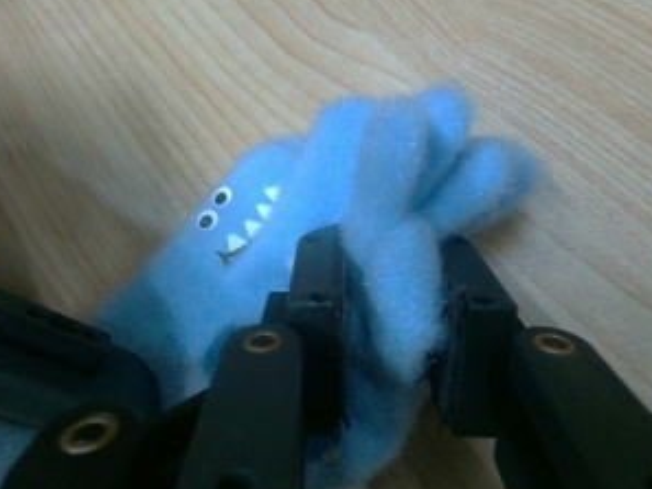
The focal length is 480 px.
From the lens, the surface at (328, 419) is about 0.075m away.
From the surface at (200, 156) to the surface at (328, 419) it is 0.096m.
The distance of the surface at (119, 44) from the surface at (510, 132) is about 0.137m.
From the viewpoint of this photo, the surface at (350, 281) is 0.086m away.
